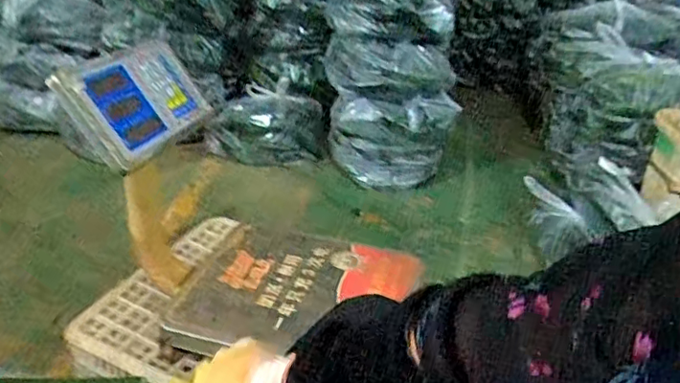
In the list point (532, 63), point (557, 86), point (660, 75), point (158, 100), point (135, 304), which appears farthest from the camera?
point (532, 63)

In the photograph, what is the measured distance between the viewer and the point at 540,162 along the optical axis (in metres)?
1.618

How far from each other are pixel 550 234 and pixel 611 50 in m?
0.720

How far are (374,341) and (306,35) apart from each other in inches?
60.20

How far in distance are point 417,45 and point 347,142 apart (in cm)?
34.1

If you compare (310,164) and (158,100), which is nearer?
(158,100)

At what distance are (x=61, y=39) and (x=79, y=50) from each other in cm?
6.1

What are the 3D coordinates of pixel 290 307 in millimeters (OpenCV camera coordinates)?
(-71, 169, 822)

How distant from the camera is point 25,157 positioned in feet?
5.982

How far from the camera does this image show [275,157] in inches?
69.19

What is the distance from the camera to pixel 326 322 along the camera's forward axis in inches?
19.53

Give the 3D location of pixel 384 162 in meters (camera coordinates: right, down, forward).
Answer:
(0.134, -0.088, 1.702)

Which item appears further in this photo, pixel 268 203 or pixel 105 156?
pixel 268 203

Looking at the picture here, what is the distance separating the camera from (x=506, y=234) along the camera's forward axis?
5.110 ft

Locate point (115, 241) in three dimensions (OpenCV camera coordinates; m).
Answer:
(-0.547, 0.122, 1.382)

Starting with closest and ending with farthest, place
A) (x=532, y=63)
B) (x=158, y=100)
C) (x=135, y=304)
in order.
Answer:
1. (x=158, y=100)
2. (x=135, y=304)
3. (x=532, y=63)

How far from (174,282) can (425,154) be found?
3.318 ft

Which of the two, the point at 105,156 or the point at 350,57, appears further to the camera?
the point at 350,57

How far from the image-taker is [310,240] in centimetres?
169.8

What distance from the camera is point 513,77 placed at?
102.32 inches

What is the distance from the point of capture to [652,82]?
1.549 metres

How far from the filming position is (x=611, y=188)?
1.474 m

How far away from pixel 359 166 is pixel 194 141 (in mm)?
518
